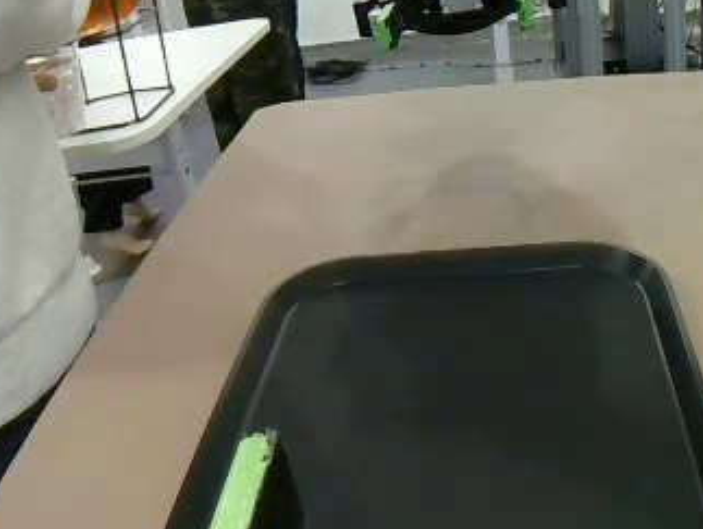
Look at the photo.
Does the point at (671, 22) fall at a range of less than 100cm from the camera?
no
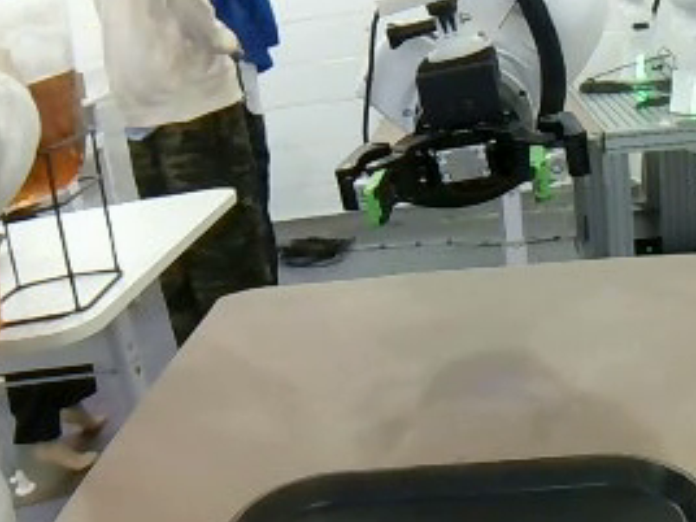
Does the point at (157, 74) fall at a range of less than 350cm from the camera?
yes
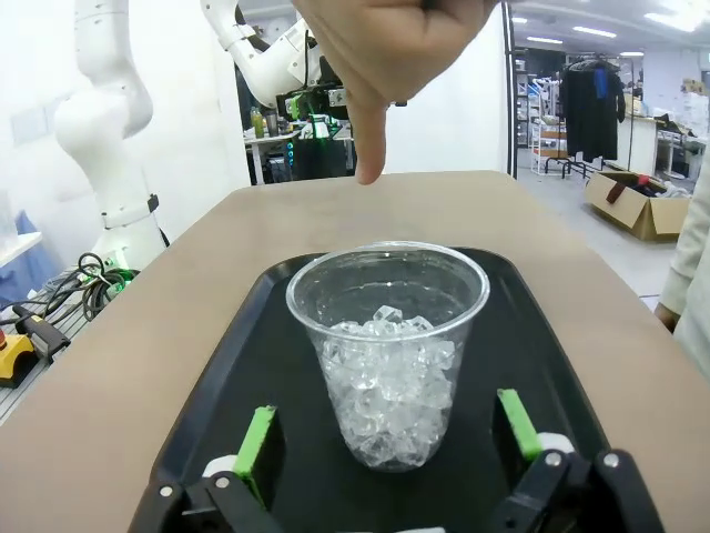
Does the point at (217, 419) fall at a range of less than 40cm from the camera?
yes
